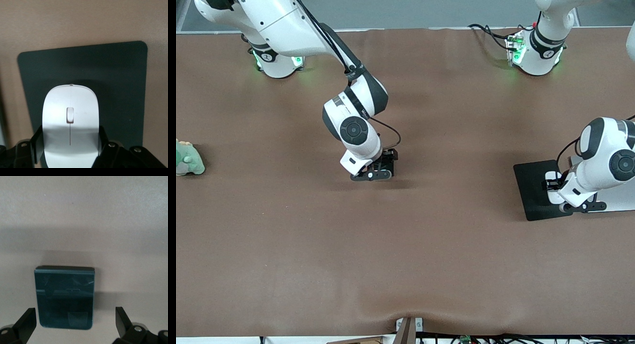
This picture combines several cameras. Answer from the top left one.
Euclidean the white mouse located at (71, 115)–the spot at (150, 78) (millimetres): 118
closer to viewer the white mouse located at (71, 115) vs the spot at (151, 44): white mouse located at (71, 115)
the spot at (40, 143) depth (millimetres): 132
